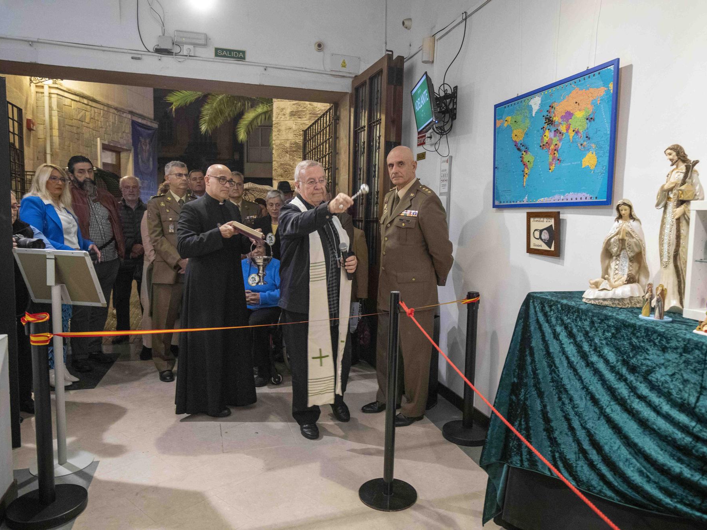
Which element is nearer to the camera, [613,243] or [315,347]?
[613,243]

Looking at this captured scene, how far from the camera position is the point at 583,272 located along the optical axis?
2520 millimetres

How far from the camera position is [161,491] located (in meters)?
2.56

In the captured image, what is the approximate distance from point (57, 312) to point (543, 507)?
8.14 ft

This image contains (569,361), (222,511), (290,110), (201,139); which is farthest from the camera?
(201,139)

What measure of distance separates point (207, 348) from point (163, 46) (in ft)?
9.00

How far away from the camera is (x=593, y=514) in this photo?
1887 millimetres

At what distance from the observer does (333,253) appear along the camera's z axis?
3209mm

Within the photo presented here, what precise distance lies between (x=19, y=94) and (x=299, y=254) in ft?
23.9

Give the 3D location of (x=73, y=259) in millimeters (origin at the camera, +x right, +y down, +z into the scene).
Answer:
(-1412, -28, 2596)

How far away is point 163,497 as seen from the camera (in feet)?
8.22

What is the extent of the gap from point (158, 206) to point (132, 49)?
138 centimetres

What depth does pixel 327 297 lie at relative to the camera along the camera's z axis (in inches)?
126

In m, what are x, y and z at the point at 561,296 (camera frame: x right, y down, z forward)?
(0.89, 0.14, 2.18)

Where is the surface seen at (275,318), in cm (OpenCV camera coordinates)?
(-64, 44, 423)

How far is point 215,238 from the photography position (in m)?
3.19

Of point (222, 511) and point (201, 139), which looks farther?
point (201, 139)

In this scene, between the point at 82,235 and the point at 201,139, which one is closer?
the point at 82,235

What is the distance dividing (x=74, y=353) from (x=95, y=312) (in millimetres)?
484

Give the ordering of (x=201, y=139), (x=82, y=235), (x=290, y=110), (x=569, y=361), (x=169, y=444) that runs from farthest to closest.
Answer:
(x=201, y=139)
(x=290, y=110)
(x=82, y=235)
(x=169, y=444)
(x=569, y=361)

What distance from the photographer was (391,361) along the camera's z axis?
91.7 inches

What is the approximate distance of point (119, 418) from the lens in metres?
3.47

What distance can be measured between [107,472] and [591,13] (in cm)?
340
